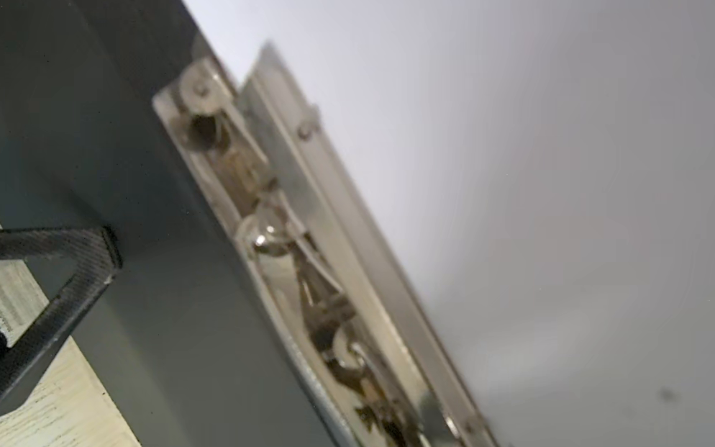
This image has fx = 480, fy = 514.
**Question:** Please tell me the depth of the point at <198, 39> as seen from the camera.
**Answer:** 8.7 cm

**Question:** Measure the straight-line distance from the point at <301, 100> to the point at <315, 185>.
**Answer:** 1.2 cm

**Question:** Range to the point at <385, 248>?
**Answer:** 7.8 cm

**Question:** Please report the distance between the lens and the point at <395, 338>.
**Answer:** 8.1 cm

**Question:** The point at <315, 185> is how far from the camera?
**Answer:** 7.7 cm

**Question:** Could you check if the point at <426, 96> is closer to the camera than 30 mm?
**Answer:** no

